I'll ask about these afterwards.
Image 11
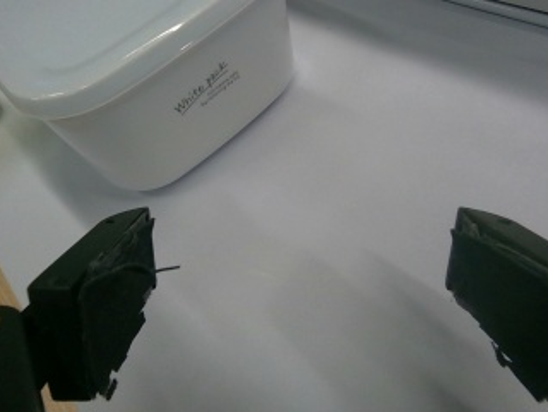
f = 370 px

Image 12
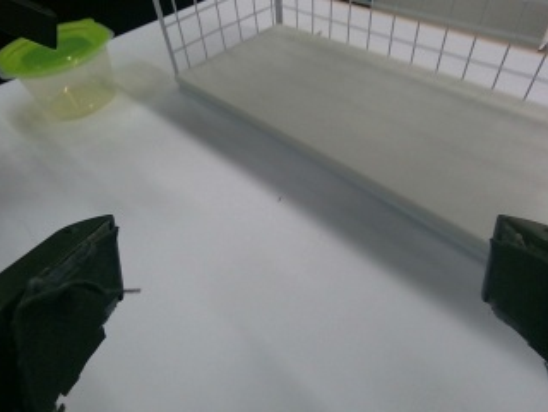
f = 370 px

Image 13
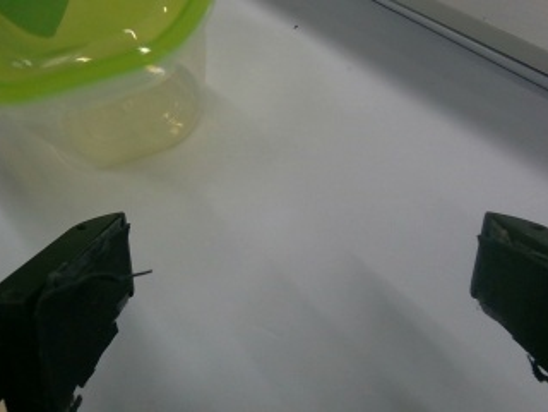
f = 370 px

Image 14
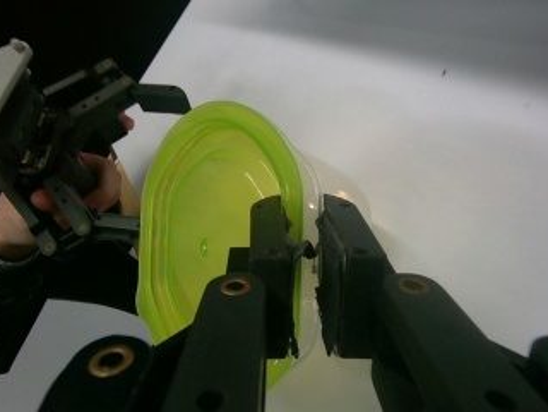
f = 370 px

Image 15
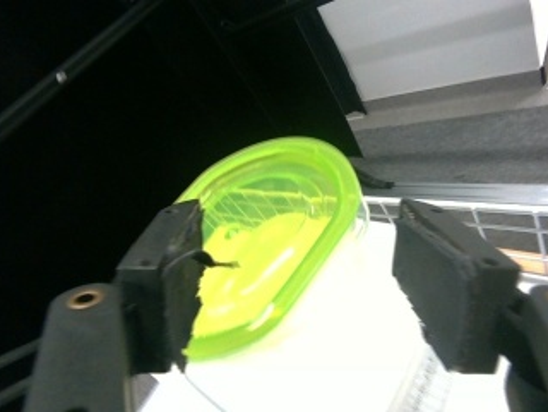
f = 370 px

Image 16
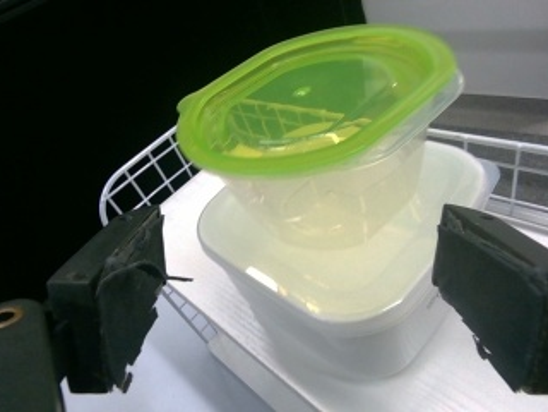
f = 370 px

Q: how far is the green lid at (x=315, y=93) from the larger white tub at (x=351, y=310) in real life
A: 0.105 m
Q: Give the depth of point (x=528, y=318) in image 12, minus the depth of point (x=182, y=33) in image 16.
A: -1.050 m
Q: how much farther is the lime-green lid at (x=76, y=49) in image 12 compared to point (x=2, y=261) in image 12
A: 0.088 m
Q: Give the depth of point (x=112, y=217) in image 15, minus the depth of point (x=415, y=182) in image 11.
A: 0.977 m
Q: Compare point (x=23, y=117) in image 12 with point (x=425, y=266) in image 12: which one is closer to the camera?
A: point (x=425, y=266) in image 12
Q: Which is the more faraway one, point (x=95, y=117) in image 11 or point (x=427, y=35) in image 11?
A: point (x=427, y=35) in image 11
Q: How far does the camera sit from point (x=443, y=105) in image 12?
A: 0.305 m
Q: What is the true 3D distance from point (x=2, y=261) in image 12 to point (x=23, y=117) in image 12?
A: 0.196 m
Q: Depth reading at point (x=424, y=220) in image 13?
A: 0.145 m
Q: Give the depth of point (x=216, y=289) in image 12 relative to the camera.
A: 0.229 m
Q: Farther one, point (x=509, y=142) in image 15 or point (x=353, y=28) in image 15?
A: point (x=353, y=28) in image 15
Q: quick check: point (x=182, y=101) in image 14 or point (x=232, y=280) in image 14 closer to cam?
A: point (x=232, y=280) in image 14
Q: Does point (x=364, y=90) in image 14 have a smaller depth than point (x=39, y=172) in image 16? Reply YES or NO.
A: YES
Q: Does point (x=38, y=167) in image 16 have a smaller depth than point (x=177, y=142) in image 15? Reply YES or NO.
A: YES
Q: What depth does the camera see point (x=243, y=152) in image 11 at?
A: 0.169 m
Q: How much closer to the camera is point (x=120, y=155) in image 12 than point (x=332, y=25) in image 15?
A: 1.391 m
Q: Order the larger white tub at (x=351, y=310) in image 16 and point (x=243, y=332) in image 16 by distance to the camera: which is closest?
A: the larger white tub at (x=351, y=310) in image 16
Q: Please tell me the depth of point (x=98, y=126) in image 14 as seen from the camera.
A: 0.261 m
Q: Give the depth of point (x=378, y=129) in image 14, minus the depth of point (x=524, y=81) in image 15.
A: -1.316 m
